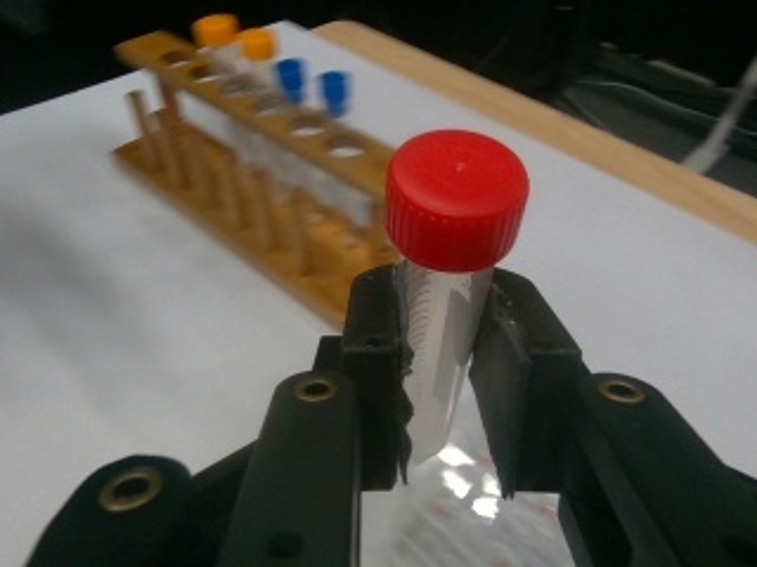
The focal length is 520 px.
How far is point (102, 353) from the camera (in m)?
0.283
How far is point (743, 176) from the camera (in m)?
1.523
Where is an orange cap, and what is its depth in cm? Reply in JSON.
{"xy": [216, 29], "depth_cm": 28.3}
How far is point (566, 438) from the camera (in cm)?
7.5
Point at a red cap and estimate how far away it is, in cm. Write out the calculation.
Position in the image: (455, 187)
Opposite edges: (386, 200), (526, 200)
Apparent size = 526 - 386 = 140 px
Real size: about 1.7 cm
Distance = focal length * real size / apparent size = 520 * 1.7 / 140 = 6.3 cm
